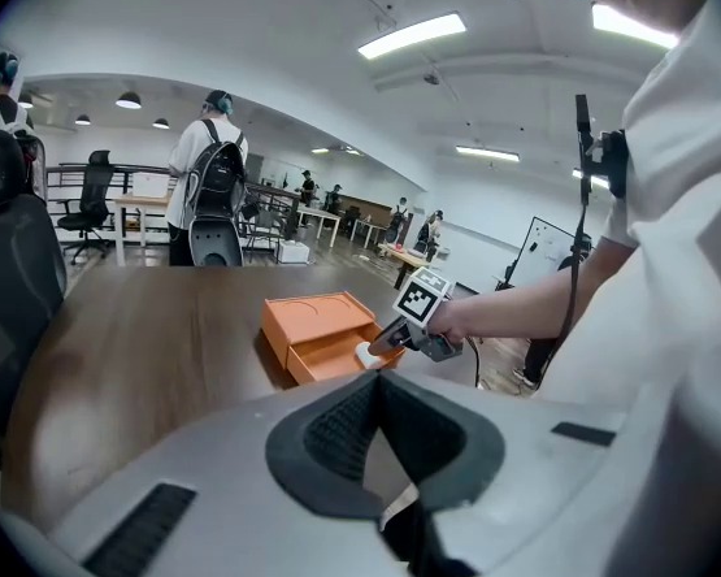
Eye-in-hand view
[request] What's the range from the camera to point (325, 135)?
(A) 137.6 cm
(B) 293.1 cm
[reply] (B) 293.1 cm
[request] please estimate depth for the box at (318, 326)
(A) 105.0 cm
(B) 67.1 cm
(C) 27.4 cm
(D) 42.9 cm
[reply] (D) 42.9 cm
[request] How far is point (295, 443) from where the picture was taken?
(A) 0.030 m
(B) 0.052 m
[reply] (B) 0.052 m
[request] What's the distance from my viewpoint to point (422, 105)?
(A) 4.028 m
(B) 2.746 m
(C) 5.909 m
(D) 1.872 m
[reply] (B) 2.746 m
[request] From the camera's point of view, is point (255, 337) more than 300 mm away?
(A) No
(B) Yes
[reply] (B) Yes
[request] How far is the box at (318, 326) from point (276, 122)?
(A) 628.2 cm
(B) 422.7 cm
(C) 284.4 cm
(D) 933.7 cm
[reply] (A) 628.2 cm
